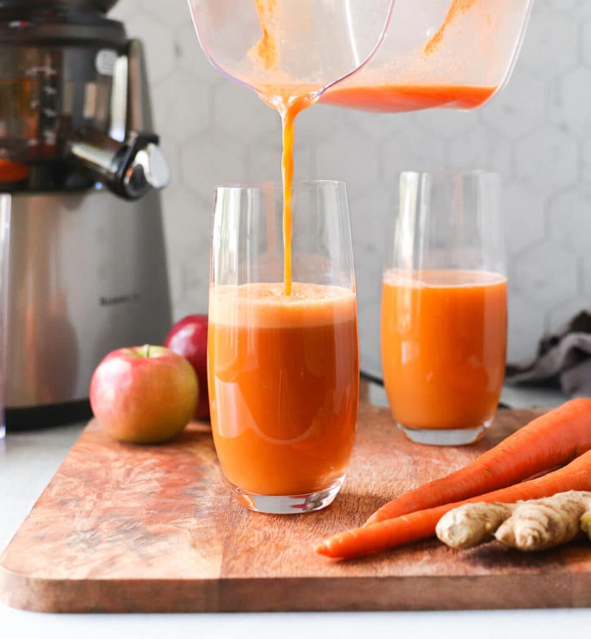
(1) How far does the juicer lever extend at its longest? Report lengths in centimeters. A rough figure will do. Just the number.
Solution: 7
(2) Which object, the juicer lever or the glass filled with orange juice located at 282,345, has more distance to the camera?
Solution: juicer lever
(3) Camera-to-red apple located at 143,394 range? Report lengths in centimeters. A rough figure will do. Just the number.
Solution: 85
